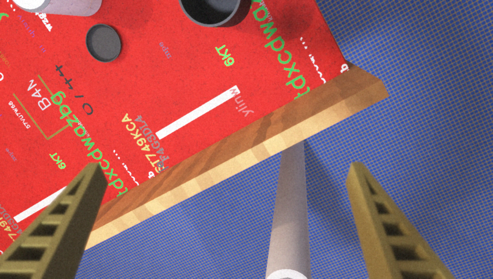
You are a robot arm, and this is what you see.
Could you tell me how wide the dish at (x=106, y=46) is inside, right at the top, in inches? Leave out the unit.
2.3
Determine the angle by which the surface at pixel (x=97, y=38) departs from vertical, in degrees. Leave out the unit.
90
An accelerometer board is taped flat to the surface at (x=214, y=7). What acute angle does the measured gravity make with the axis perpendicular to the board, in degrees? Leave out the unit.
0
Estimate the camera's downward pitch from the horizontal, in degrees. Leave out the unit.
70
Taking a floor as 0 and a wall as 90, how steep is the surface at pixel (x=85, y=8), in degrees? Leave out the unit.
90
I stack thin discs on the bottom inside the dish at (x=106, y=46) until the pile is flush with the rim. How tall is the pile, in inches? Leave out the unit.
0.3
